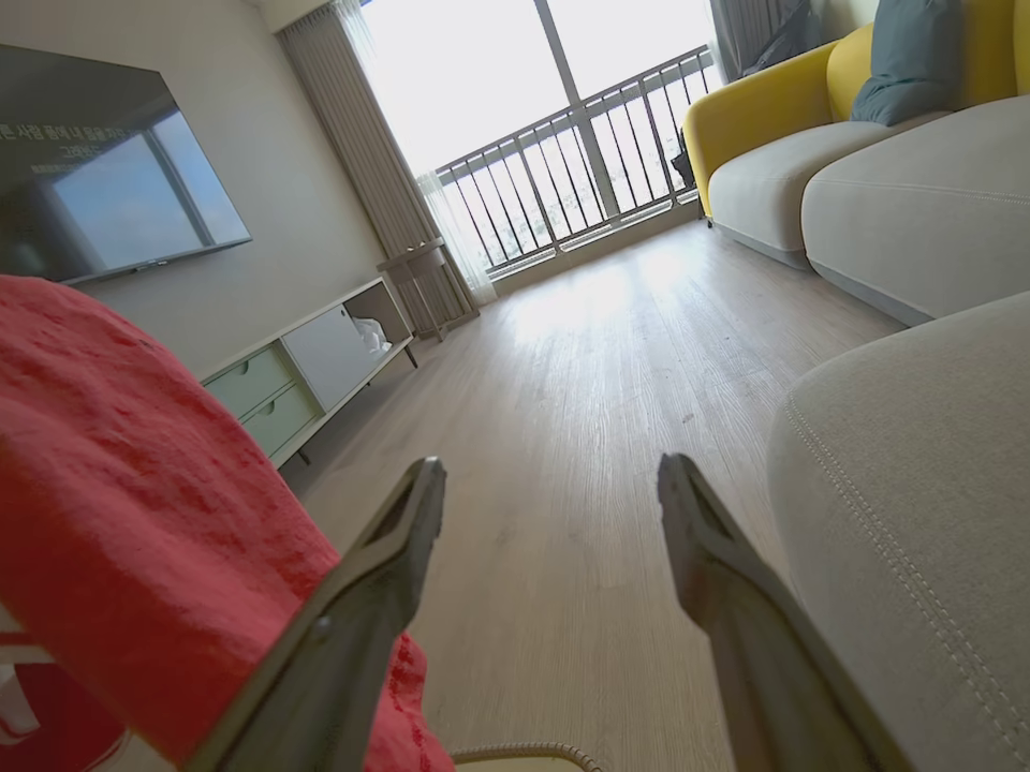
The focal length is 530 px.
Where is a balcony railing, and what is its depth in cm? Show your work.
Position in the image: (563, 178)
Edges: (569, 106), (622, 223)
Size in the image = sqrt((622 - 569)**2 + (223 - 106)**2) = 128 px
Physical size ~ 79.0 cm
Depth = focal length * physical size / size in the image = 530 * 79.0 / 128 = 327.1 cm
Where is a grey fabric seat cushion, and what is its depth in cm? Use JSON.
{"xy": [1002, 459], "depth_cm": 29.1}
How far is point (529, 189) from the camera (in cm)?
344.5
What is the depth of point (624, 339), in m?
1.826
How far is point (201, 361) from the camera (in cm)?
182.8
